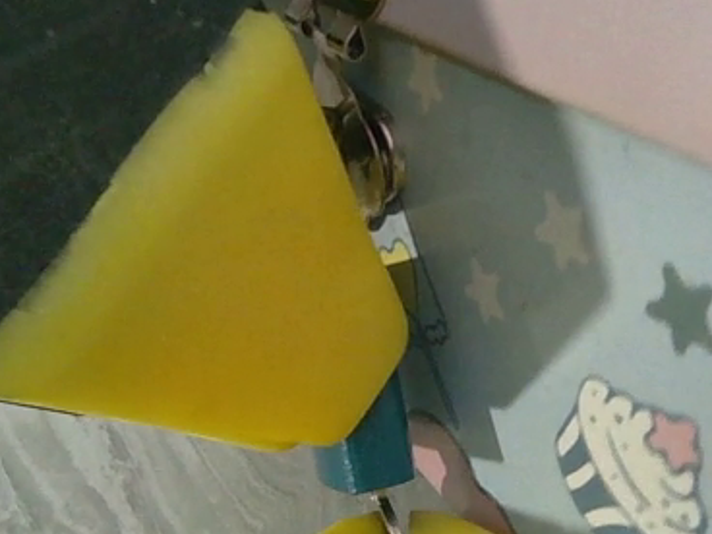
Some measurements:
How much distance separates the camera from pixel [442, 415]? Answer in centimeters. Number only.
9.2
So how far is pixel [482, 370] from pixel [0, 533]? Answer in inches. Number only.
5.7
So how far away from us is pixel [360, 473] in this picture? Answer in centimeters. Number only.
8.5
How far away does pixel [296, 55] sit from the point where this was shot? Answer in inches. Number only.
2.4
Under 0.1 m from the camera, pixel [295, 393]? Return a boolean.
true
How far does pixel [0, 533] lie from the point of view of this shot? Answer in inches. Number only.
7.0
